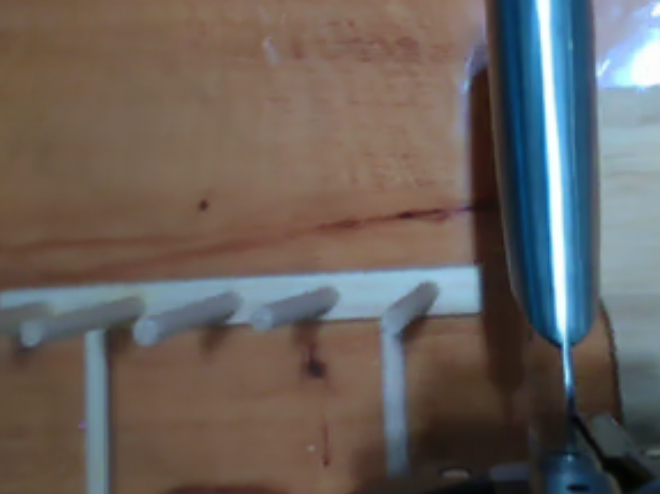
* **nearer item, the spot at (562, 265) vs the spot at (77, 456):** the spot at (562, 265)
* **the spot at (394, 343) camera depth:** 0.448 m
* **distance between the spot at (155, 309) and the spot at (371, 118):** 0.129 m
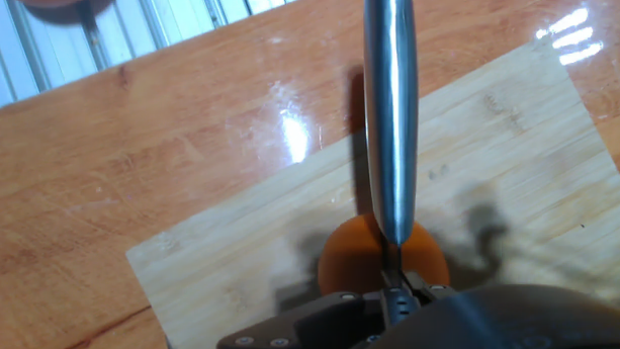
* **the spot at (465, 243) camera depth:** 0.316 m
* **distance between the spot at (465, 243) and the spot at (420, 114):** 0.095 m
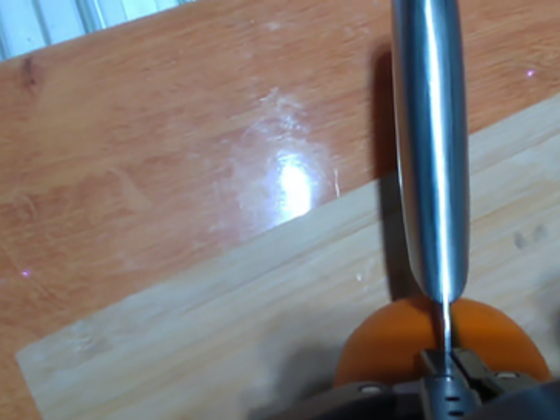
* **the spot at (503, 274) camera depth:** 0.294 m
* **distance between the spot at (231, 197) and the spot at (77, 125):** 0.077 m
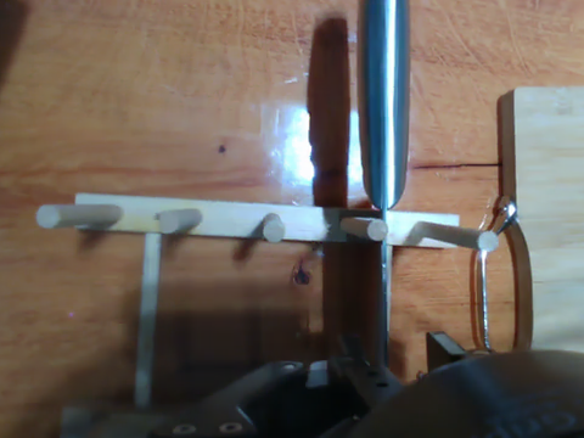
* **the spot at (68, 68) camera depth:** 0.316 m
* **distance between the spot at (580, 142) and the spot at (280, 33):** 0.184 m
